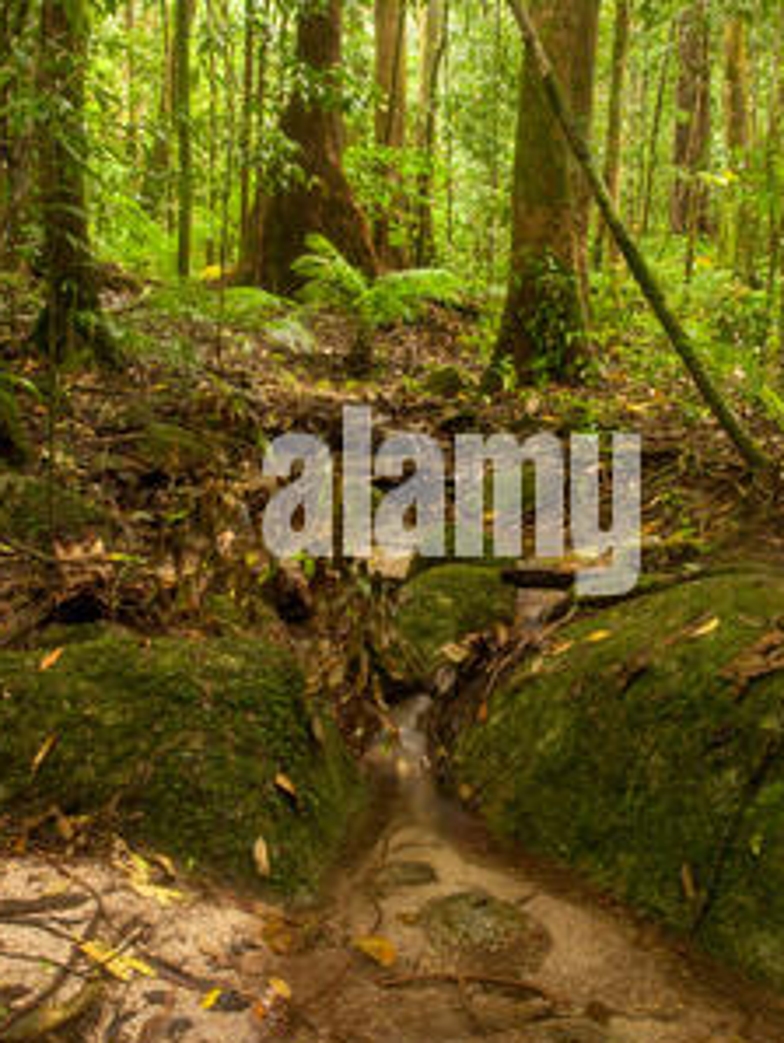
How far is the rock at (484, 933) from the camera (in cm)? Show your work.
Opposite edges: (420, 928), (549, 934)
Actual size ≈ 32.9 cm
Apparent size = sqrt((549 - 420)^2 + (934 - 928)^2) = 129 px
Focal length ≈ 1080 px
Distance from the camera = focal length * actual size / apparent size = 1080 * 32.9 / 129 = 275.4 cm
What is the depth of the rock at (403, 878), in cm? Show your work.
Opposite edges: (375, 884), (436, 872)
Actual size ≈ 17.5 cm
Apparent size = sqrt((436 - 375)^2 + (884 - 872)^2) = 62 px
Distance from the camera = focal length * actual size / apparent size = 1080 * 17.5 / 62 = 304.8 cm
